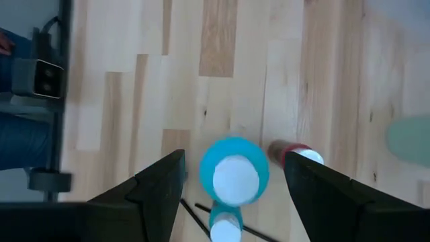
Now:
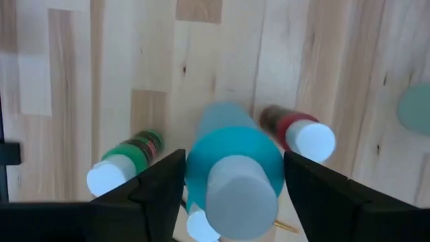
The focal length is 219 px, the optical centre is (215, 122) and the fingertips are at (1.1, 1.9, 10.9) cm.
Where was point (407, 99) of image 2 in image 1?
[392, 132]
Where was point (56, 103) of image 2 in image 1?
[104, 140]
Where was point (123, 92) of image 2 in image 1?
[156, 131]
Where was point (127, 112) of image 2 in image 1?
[159, 147]
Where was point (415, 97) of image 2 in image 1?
[397, 131]
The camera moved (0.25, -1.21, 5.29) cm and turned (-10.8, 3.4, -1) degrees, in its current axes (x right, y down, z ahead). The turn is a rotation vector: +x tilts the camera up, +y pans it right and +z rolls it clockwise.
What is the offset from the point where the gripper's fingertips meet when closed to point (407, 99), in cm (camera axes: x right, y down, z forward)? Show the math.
In image 1: (392, 132)
Lens distortion: small
Corrected for the turn = (392, 132) rotated by (10.8, -3.4, 1) degrees = (373, 94)
Disparity in x = 373 - 407 = -34 px
Pixels from centre = 373 - 215 = 158 px
Depth = (focal length * move right - pixels from centre * move ahead) / disparity = (219 * 0.25 - 158 * 5.29) / (-34) = (54.75 - 835.82) / (-34) = -781.07 / (-34) = 23.0 cm
Right of the camera ~ 20.4 cm
Down from the camera ~ -2.4 cm
Offset = (right, down, depth) - fingertips = (20.4, -2.4, 23.0) - (1.1, 1.9, 10.9) = (19.3, -4.3, 12.1) cm
Between the fingers? no
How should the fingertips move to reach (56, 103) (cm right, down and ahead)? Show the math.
In image 1: (104, 140)
Lens distortion: small
Corrected for the turn = (104, 140) rotated by (10.8, -3.4, 1) degrees = (87, 96)
Disparity in x = 87 - 56 = 31 px
Pixels from centre = 87 - 215 = -128 px
Depth = (focal length * move right - pixels from centre * move ahead) / disparity = (219 * 0.25 - (-128) * 5.29) / 31 = (54.75 - (-677.12)) / 31 = 731.87 / 31 = 23.6 cm
Right of the camera ~ -17.3 cm
Down from the camera ~ -2.1 cm
Offset = (right, down, depth) - fingertips = (-17.3, -2.1, 23.6) - (1.1, 1.9, 10.9) = (-18.4, -4.0, 12.7) cm
Between the fingers? no
